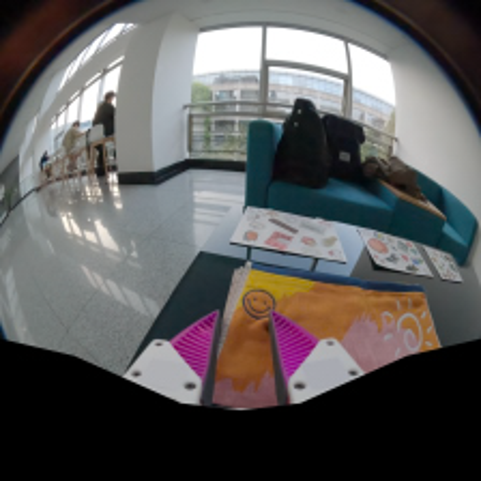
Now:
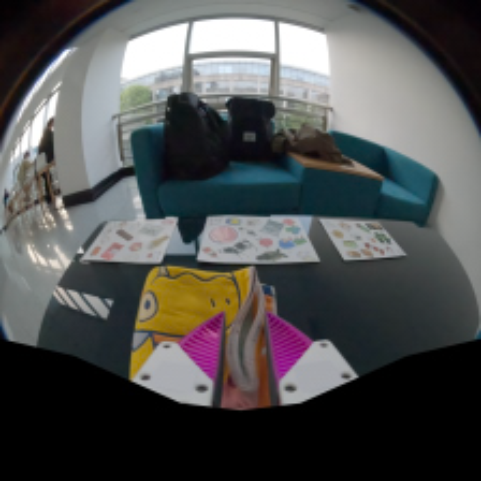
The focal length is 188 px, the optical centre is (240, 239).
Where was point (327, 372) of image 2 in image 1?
on the gripper
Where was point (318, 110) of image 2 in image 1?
[385, 139]
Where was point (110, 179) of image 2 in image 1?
[175, 168]
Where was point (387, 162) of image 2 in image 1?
[443, 201]
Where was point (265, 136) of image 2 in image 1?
[358, 159]
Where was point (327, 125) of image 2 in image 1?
[391, 155]
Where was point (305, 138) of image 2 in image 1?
[398, 171]
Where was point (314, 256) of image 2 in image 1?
[430, 273]
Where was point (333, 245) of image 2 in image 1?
[435, 267]
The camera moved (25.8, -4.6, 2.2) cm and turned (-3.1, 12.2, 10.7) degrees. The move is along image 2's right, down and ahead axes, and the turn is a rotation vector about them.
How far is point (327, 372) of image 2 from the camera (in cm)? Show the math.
Same point in image 1: it moves with the camera, so can't triangulate
Depth ~ 6.5 cm
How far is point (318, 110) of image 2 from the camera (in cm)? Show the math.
Same point in image 1: (385, 139)
Lens distortion: too large to triangulate
Depth ~ 204.3 cm
